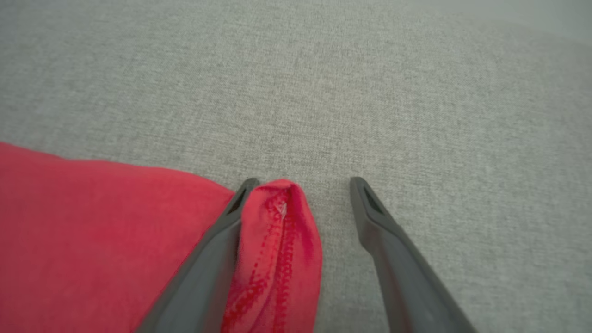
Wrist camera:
Comparing point (446, 132) with point (168, 261), the object at greater depth is point (446, 132).
Comparing how far point (93, 106) and point (500, 313) are from the camera, the nearer is point (500, 313).
The distance between the lens and point (109, 112) is 0.109m.
In camera coordinates, point (225, 186) has a depth of 0.099m.
A straight line from point (225, 186) to point (500, 313) would be 0.125m long.
